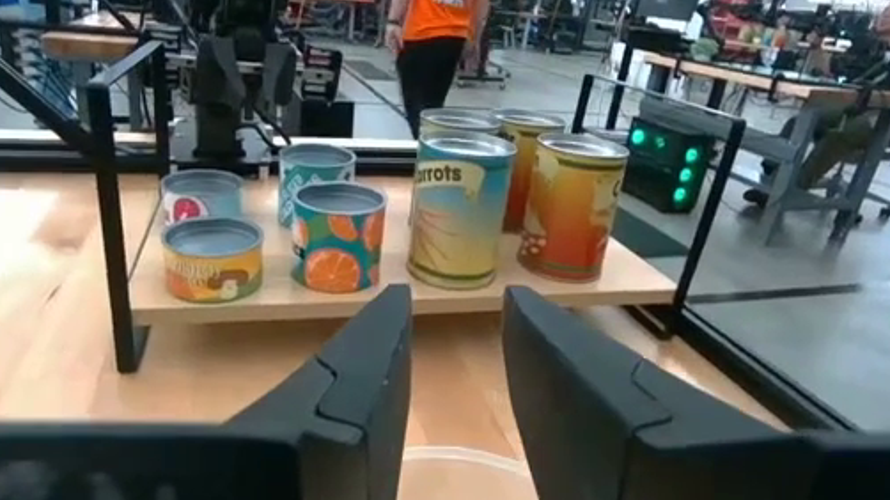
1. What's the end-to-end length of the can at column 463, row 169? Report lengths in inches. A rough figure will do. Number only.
4
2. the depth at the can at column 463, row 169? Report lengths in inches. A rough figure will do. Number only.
15
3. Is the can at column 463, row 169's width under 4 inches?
Yes.
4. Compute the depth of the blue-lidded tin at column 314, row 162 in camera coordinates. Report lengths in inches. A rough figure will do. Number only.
19
